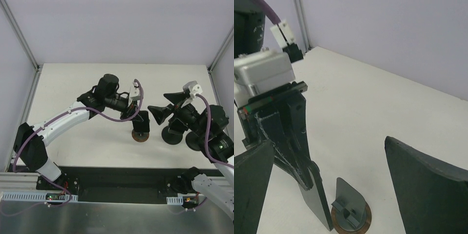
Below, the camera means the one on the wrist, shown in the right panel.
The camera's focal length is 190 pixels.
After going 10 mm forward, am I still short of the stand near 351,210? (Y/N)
Y.
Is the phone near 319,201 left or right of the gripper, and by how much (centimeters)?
I'd say 1.4 cm left.
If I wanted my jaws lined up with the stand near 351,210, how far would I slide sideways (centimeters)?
From here, 4.2 cm right.
